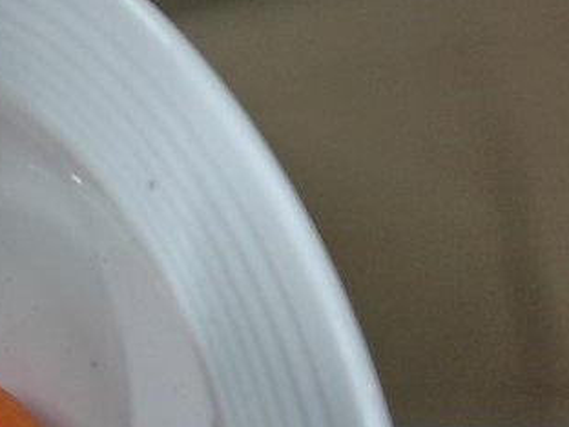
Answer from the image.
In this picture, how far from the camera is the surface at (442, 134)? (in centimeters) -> Around 18.8 cm
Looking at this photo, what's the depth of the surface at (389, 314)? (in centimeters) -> Around 19.6 cm
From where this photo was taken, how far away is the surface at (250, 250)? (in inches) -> Around 4.7 in
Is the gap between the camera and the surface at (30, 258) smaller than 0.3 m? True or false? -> True
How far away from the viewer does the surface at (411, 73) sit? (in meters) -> Around 0.189 m
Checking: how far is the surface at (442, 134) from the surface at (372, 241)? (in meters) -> Around 0.028 m
